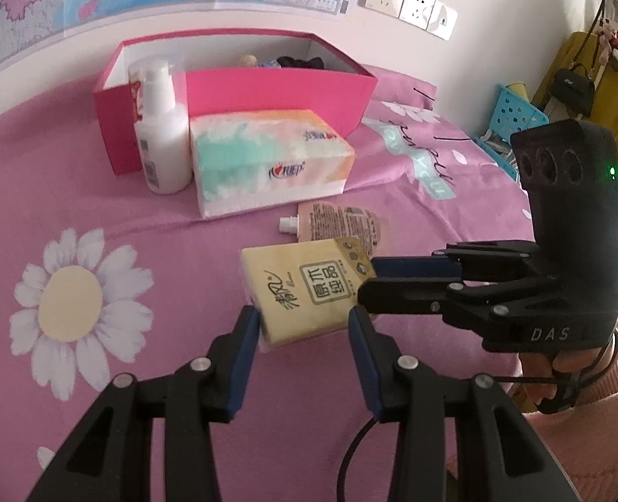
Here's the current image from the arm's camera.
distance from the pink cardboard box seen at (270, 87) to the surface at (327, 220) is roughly 5in
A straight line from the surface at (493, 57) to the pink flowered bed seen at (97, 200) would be 37in long.
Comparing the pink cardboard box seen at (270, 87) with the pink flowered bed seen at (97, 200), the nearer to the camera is the pink flowered bed.
